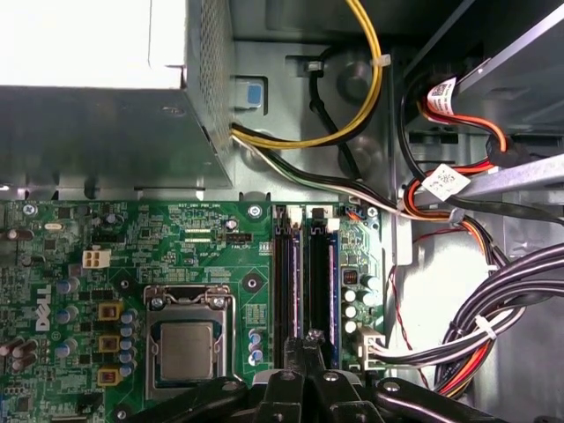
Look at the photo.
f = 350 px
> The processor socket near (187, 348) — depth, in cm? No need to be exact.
Maybe 20cm.
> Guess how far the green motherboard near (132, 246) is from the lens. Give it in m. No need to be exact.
I'd say 0.21m.
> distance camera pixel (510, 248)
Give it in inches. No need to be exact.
Roughly 7in.
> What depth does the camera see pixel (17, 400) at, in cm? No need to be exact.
Pixel (17, 400) sits about 20cm away.
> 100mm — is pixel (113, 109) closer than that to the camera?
yep
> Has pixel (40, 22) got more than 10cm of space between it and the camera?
nope
